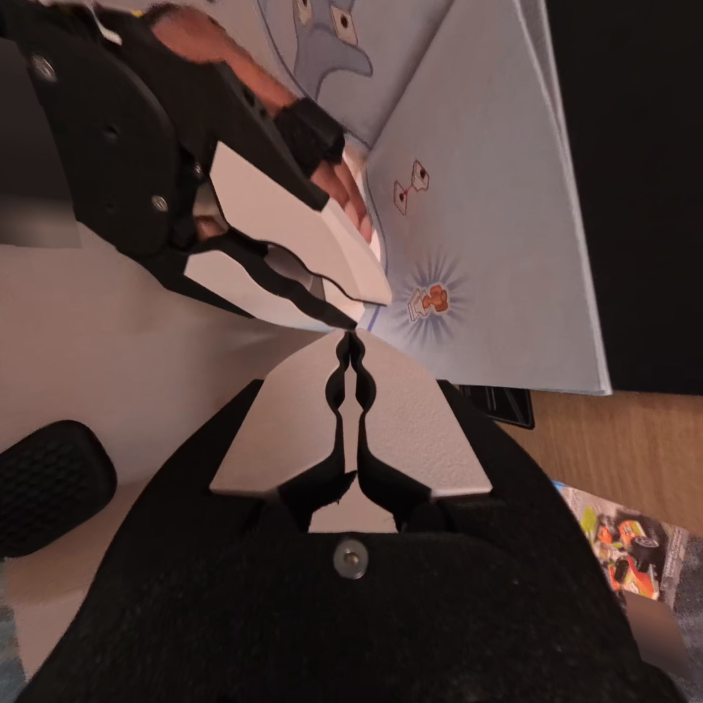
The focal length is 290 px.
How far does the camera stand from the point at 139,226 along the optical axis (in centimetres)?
12.5

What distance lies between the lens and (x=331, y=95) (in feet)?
0.571

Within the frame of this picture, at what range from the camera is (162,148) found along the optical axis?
0.102 meters

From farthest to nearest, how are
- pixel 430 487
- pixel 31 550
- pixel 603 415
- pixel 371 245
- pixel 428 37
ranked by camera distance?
pixel 31 550, pixel 371 245, pixel 428 37, pixel 603 415, pixel 430 487

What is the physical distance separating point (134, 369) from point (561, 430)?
1.437ft

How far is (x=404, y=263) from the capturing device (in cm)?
15.5

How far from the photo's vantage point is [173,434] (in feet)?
1.215

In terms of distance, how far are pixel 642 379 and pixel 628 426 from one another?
1.6 cm

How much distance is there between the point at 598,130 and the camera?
0.233 feet

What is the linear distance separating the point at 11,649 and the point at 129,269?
72.70 inches

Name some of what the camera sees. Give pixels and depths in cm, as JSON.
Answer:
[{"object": "printed leaflet", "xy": [639, 551], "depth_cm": 28.9}]

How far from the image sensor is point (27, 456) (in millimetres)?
362

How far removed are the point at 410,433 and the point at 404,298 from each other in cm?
9.8

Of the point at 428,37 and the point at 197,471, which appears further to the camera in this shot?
the point at 428,37

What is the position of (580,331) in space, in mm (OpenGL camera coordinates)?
(66, 6, -84)

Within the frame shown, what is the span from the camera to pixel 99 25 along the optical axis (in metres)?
0.095

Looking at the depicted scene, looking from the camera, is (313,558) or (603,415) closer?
(313,558)

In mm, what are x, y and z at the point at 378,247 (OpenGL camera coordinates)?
(16, 61, -173)
